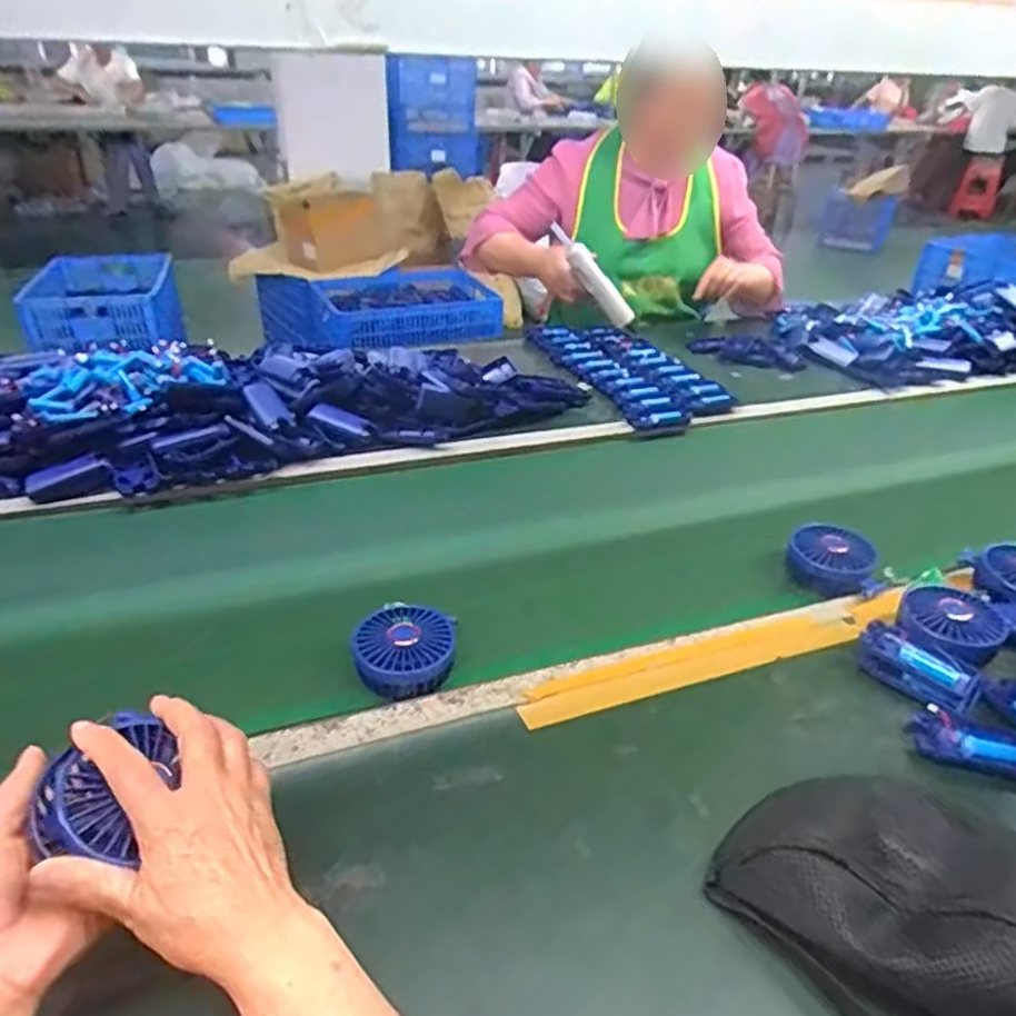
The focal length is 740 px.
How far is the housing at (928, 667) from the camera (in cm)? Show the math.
Edge pixels: (859, 639), (976, 703)
Physical size ≈ 12.1 cm
Size in the image = √((976 − 859)² + (703 − 639)²) = 133 px
Depth = focal length × physical size / size in the image = 740 × 12.1 / 133 = 67.3 cm
